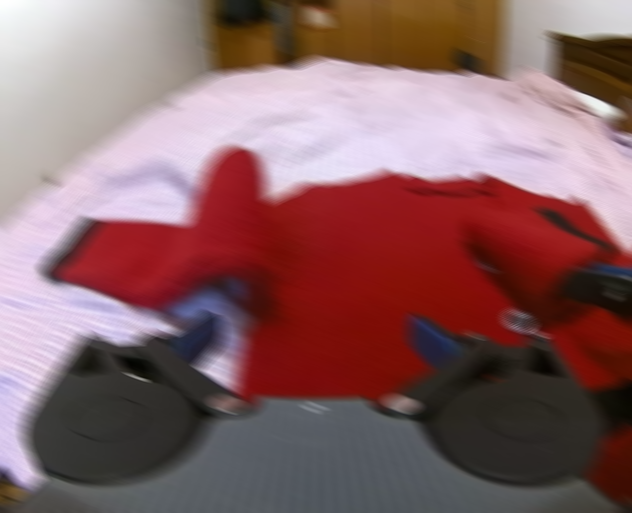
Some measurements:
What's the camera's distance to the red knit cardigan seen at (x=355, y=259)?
10.5 inches

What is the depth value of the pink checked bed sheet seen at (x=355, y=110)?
24.4 inches

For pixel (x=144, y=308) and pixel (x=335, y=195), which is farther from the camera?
Pixel (x=335, y=195)

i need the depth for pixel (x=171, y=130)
24.3 inches

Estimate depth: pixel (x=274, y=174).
15.5 inches

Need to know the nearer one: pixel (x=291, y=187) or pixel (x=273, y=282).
Pixel (x=273, y=282)

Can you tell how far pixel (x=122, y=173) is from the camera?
15.3 inches

